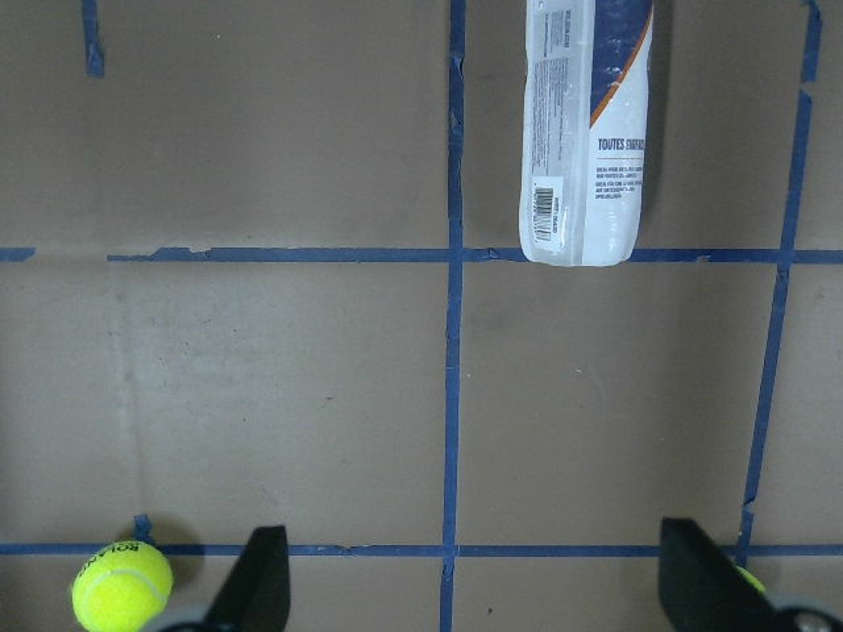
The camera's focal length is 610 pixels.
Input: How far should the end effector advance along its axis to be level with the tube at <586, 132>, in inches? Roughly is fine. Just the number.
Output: 8
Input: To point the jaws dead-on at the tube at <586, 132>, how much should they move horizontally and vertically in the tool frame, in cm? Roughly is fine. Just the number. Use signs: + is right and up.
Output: 8, 15
